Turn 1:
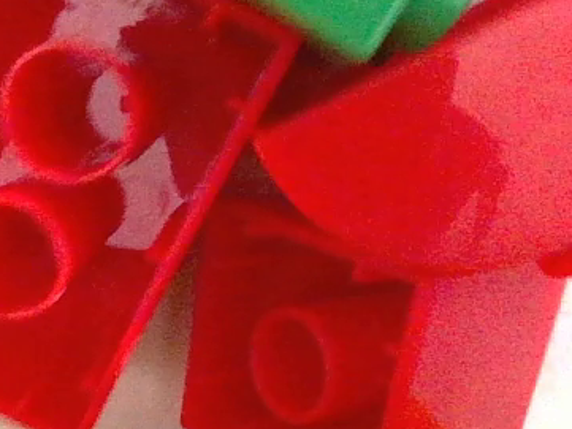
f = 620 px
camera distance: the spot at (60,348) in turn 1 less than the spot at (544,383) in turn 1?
yes

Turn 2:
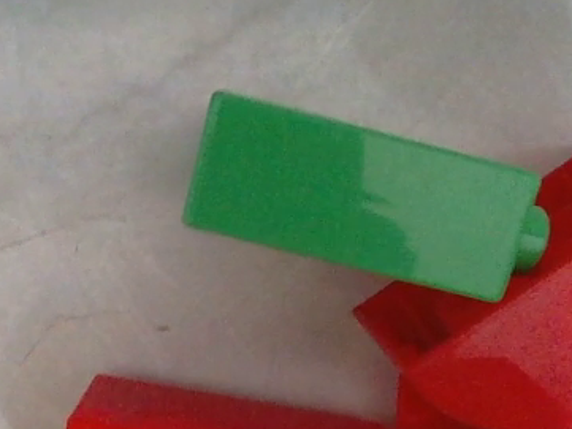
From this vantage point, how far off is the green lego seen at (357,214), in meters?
0.071 m

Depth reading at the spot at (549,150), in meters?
0.105 m

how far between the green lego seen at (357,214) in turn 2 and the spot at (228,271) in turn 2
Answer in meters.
0.036 m

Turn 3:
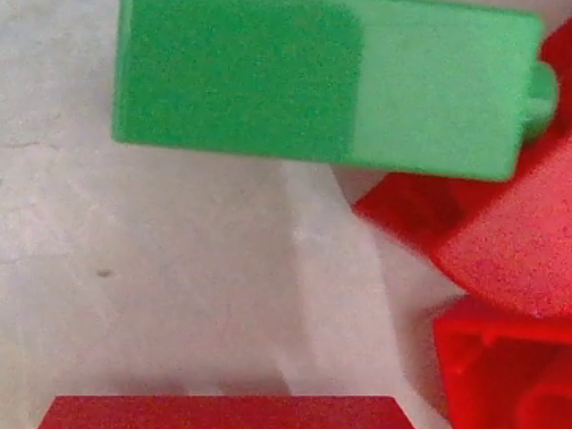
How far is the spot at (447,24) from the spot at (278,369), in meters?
0.057 m

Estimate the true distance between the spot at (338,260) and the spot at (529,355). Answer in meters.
0.029 m

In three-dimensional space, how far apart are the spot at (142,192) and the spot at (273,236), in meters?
0.020 m

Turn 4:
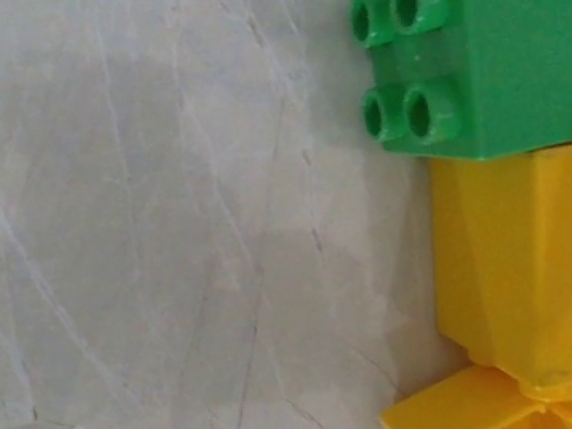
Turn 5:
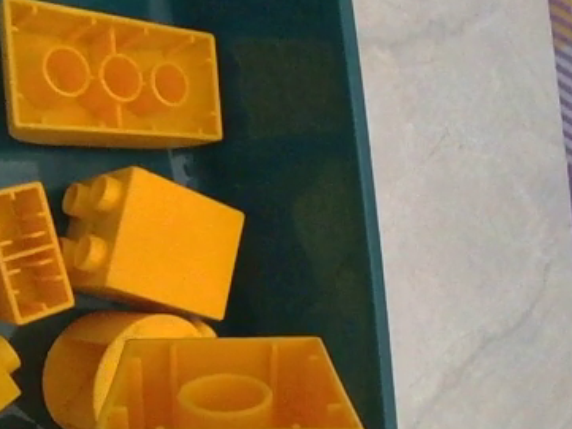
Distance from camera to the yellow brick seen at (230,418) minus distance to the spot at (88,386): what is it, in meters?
-0.072 m

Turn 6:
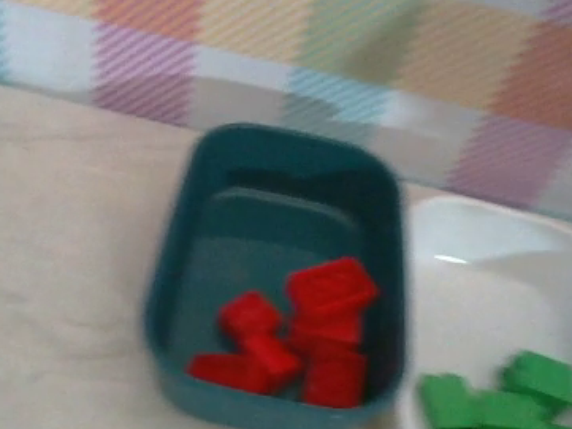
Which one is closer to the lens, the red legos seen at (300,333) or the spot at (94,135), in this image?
the red legos seen at (300,333)

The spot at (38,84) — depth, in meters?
0.586 m

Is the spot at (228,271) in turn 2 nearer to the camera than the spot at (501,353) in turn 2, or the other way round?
the spot at (501,353) in turn 2

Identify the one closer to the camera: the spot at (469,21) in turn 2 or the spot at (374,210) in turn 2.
the spot at (374,210) in turn 2

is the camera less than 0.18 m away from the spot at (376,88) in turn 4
yes

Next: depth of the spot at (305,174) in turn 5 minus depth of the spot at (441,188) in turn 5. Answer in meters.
-0.138 m

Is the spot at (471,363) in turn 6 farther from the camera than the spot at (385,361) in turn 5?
yes

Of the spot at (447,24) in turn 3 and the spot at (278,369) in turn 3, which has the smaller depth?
the spot at (447,24) in turn 3

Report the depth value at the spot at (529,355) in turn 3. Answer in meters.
0.087 m

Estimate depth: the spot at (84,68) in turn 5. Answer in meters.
0.158 m

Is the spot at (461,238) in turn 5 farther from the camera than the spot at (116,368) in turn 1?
yes

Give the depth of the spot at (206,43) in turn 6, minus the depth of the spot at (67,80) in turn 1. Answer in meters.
0.486 m

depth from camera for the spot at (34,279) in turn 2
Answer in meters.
0.099 m

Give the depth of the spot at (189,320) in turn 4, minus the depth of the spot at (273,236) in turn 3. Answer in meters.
0.023 m

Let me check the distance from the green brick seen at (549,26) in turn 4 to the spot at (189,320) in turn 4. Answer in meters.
0.074 m

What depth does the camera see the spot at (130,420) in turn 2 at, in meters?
0.083 m

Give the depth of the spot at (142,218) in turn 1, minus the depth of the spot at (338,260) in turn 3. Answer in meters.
-0.023 m

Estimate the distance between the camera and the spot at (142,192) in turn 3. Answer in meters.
0.088 m

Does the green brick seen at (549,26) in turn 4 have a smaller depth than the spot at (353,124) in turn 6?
yes

